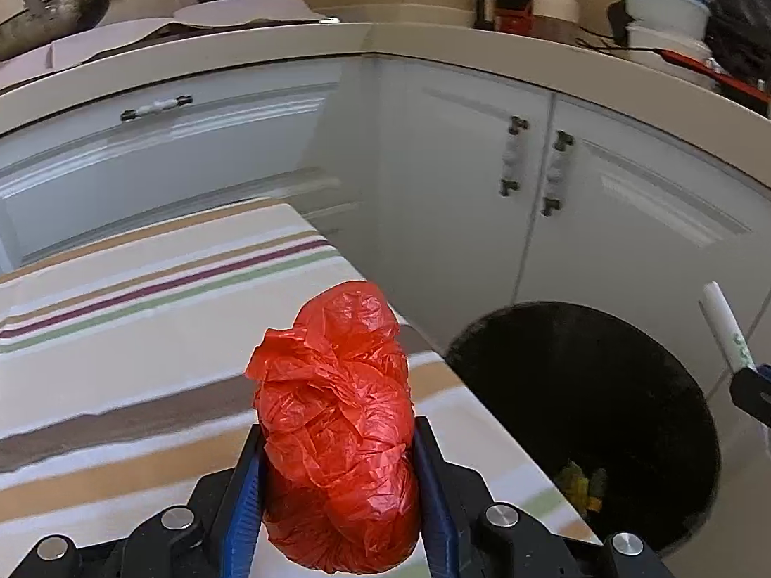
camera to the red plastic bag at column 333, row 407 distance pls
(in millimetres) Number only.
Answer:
102
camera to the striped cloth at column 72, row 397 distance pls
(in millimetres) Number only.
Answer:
235
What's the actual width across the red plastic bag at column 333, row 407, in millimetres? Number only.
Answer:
37
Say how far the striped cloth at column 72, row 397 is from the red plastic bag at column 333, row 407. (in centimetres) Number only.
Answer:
22
